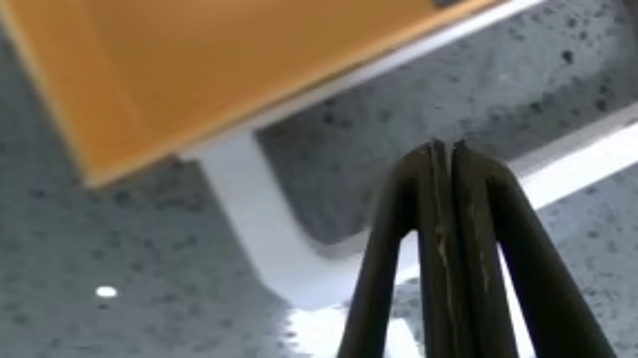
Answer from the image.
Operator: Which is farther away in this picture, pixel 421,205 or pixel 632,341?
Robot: pixel 632,341
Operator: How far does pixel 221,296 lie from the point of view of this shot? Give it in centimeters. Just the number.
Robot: 22.2
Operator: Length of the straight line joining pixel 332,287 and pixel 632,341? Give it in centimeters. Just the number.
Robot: 10.8
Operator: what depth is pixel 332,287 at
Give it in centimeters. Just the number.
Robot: 20.6
